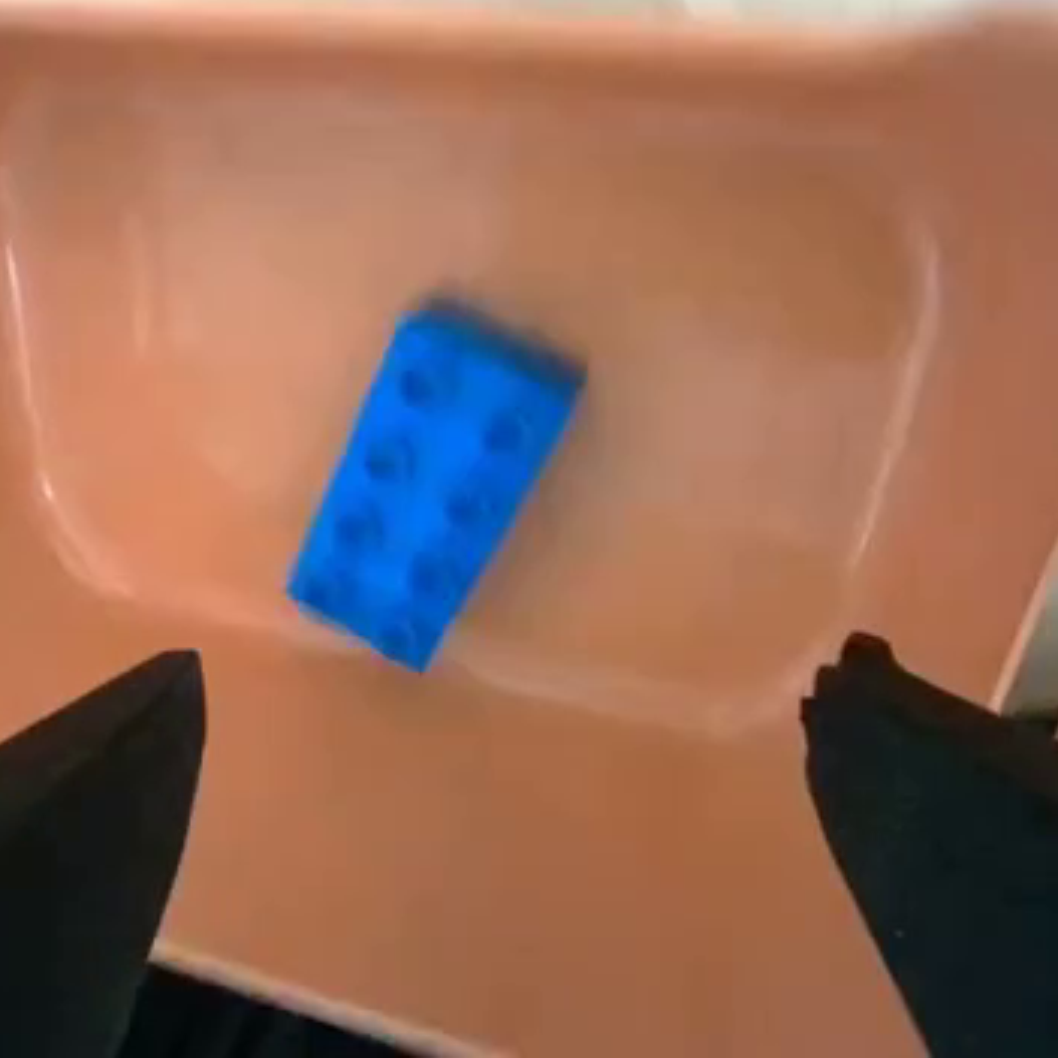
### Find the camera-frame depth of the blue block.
16.3 cm

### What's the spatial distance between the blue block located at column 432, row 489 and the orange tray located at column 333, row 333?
3.7 cm

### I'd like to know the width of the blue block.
3.1 cm

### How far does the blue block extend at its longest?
6.2 cm

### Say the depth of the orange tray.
17.8 cm

